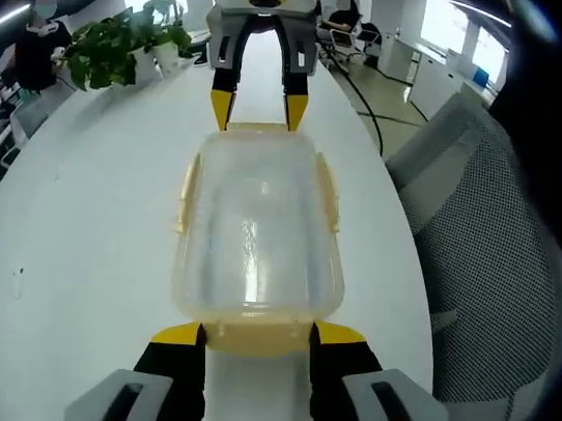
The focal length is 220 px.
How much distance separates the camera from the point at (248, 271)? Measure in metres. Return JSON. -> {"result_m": 0.183}
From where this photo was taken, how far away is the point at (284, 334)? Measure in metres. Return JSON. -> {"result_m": 0.107}
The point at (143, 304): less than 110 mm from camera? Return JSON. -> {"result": false}
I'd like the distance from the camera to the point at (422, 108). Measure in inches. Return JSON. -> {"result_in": 87.3}
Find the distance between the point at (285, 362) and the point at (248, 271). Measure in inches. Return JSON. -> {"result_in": 3.5}
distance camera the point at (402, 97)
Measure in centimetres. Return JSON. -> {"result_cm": 240.6}
